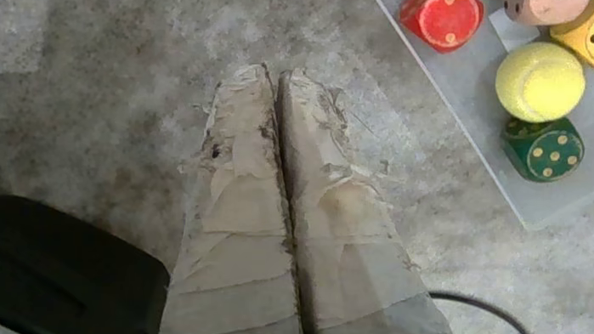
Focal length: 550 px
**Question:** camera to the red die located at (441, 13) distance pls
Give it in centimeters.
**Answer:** 42.8

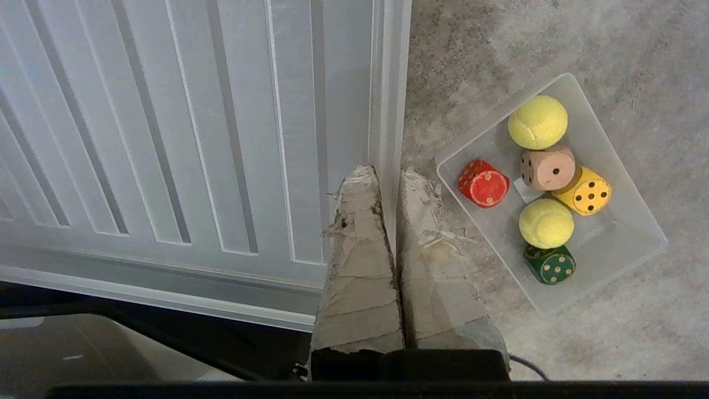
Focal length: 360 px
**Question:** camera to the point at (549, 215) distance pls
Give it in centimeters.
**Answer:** 44.9

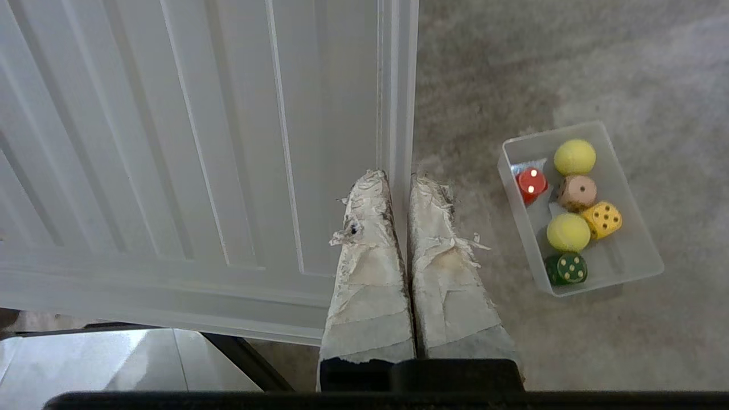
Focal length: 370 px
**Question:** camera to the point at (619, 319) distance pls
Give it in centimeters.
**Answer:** 61.0

